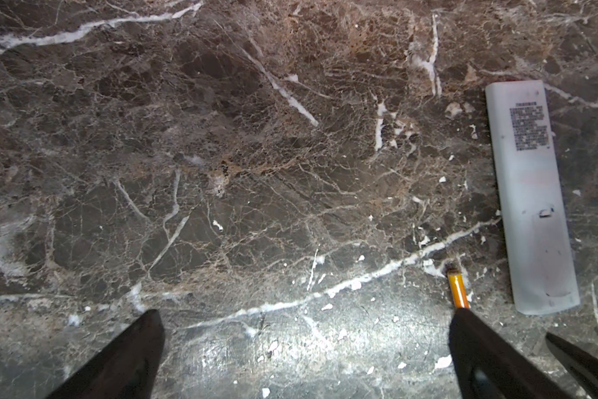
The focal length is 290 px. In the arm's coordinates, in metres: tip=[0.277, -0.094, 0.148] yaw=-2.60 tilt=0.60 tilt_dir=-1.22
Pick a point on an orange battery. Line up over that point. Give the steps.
Orange battery: at (455, 279)
Going straight down, the gripper lands at: (277, 250)
Error right in the image: about 0.146 m
Error up in the image: about -0.023 m
Image right, in the arm's axes = (cos(yaw), sin(yaw)) = (cos(-2.60), sin(-2.60)) = (-0.857, -0.516)
Image up, in the arm's axes = (-sin(yaw), cos(yaw)) = (0.516, -0.857)
Move = error right * image right + error up * image up = 0.146 * (-0.857, -0.516) + (-0.023) * (0.516, -0.857) = (-0.137, -0.056) m
Target = tip + move = (0.277, -0.094) + (-0.137, -0.056) = (0.140, -0.150) m
Length of the move = sqrt((-0.137)^2 + (-0.056)^2) = 0.148 m
Lined up before moving (within 0.02 m)? 0.148 >= 0.02, so no
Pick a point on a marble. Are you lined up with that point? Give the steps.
Marble: at (192, 129)
Going straight down, the gripper lands at: (277, 250)
Error right in the image: about -0.067 m
Error up in the image: about 0.088 m
Image right, in the arm's axes = (cos(yaw), sin(yaw)) = (cos(-2.60), sin(-2.60)) = (-0.857, -0.516)
Image up, in the arm's axes = (-sin(yaw), cos(yaw)) = (0.516, -0.857)
Move = error right * image right + error up * image up = -0.067 * (-0.857, -0.516) + 0.088 * (0.516, -0.857) = (0.103, -0.041) m
Target = tip + move = (0.277, -0.094) + (0.103, -0.041) = (0.380, -0.135) m
Length of the move = sqrt(0.103^2 + (-0.041)^2) = 0.111 m
Lined up (within 0.02 m)? 0.111 >= 0.02, so no
